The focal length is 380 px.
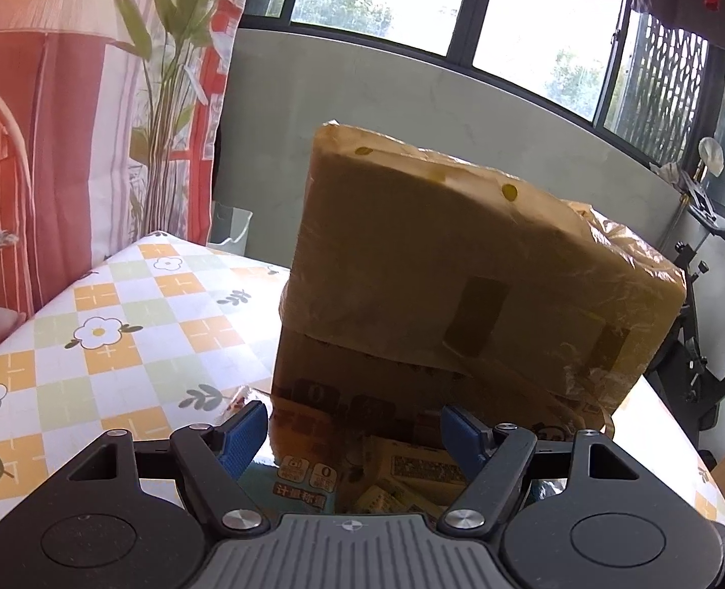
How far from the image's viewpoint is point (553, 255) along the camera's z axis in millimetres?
210

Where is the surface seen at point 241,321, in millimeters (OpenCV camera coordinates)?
(-134, 29, 405)

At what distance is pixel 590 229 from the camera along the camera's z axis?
20.7 centimetres

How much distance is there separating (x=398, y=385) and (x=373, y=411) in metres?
0.033

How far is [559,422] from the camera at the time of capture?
0.269m

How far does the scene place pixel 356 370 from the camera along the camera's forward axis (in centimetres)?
26.2

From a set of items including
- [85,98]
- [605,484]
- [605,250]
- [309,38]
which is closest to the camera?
[605,484]

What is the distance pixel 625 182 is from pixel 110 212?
192.0 cm

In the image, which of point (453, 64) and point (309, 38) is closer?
point (309, 38)

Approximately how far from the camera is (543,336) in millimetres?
235

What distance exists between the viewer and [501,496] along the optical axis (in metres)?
0.064

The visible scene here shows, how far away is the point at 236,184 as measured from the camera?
140.6 cm

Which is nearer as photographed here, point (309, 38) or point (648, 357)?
point (648, 357)

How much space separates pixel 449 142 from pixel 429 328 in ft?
4.326

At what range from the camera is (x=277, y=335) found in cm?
40.0

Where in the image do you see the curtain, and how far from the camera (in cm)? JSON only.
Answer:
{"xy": [57, 129], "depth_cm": 29.5}

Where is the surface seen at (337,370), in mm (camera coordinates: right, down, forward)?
(-17, 54, 265)

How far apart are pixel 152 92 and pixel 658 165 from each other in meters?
2.149
